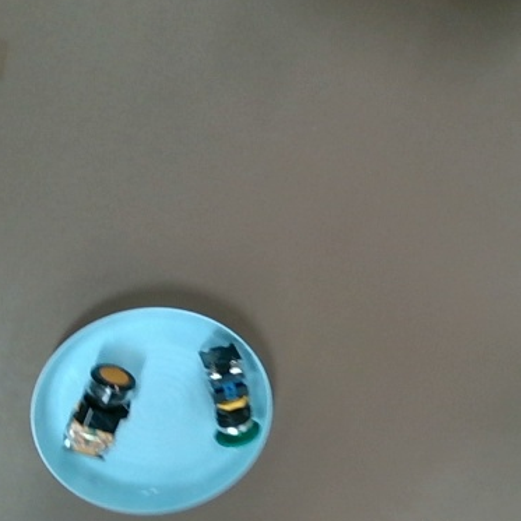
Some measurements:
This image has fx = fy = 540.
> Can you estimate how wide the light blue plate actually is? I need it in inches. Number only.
7.3
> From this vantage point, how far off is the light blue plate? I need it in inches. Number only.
18.3
